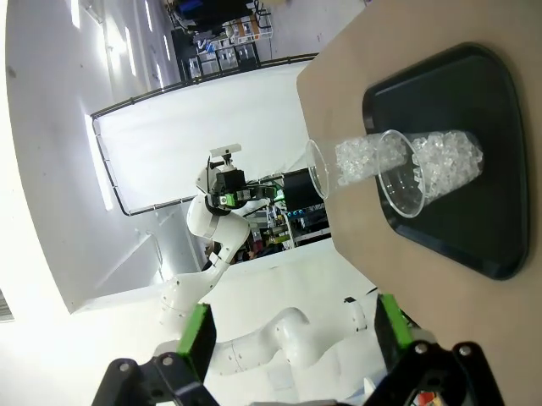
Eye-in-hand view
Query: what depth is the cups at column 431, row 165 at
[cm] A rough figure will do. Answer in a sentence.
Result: The z-distance from the camera to the cups at column 431, row 165 is 28 cm.
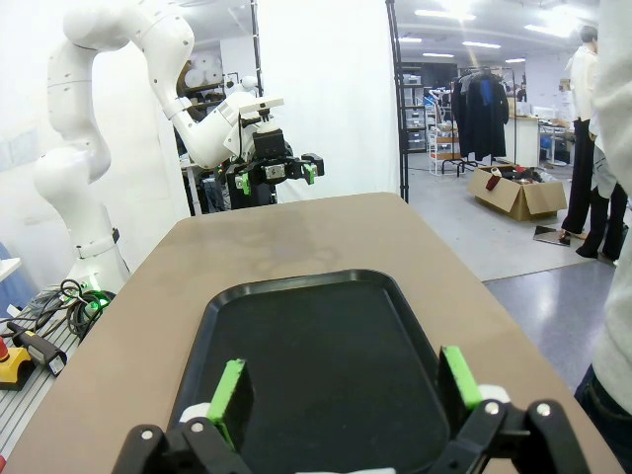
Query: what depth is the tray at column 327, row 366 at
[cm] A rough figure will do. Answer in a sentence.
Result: The z-distance from the camera to the tray at column 327, row 366 is 35 cm.
